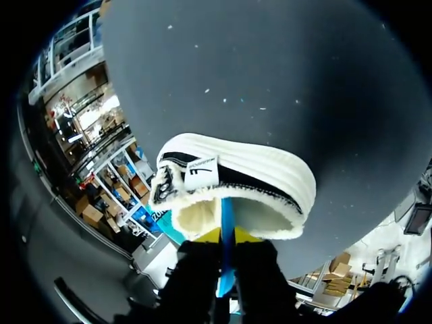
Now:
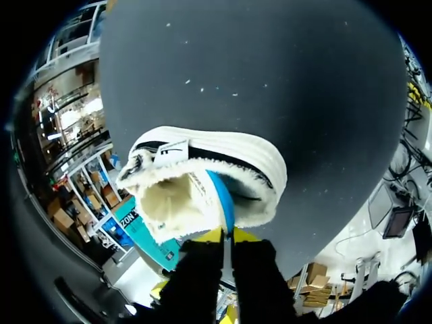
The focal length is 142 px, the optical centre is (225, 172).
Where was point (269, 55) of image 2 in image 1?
[299, 62]
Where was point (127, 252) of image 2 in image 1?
[158, 238]
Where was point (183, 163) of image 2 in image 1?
[215, 189]
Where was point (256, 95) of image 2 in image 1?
[287, 110]
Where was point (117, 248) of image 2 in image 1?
[147, 235]
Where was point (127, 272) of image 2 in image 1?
[157, 257]
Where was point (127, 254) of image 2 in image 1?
[157, 240]
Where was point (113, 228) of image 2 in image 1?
[143, 216]
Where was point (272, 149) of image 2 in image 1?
[302, 167]
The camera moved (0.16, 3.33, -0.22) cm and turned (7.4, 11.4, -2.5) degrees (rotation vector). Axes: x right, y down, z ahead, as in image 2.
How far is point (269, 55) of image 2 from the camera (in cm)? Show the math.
Match in image 1: (299, 62)
Lens distortion: too large to triangulate
Estimated depth ≈ 8.0 cm
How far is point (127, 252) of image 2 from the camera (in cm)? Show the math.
Match in image 1: (158, 238)
Lens distortion: too large to triangulate
Estimated depth ≈ 283.5 cm
